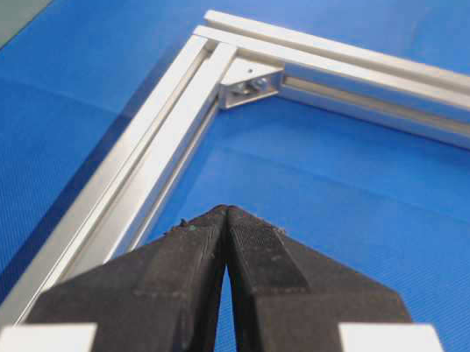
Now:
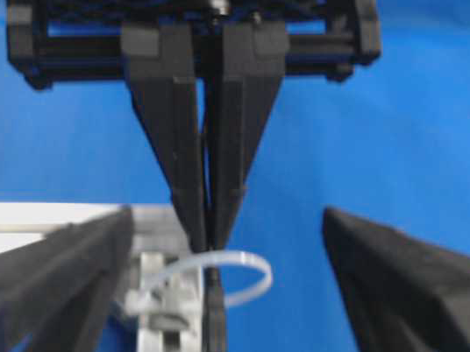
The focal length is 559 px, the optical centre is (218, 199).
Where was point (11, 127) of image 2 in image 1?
out of view
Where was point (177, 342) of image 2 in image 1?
out of view
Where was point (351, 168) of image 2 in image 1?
out of view
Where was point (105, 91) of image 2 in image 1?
out of view
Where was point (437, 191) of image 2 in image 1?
out of view
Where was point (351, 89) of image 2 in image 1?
out of view
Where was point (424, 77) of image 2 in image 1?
out of view
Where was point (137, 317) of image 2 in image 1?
out of view
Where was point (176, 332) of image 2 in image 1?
out of view
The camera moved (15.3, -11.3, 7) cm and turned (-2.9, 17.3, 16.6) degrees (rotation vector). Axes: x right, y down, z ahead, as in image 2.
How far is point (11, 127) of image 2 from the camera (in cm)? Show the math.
Match in image 1: out of view, so can't triangulate
Estimated depth ~ 33.8 cm
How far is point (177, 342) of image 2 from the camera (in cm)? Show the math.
Match in image 1: out of view, so can't triangulate
Estimated depth ~ 24.7 cm
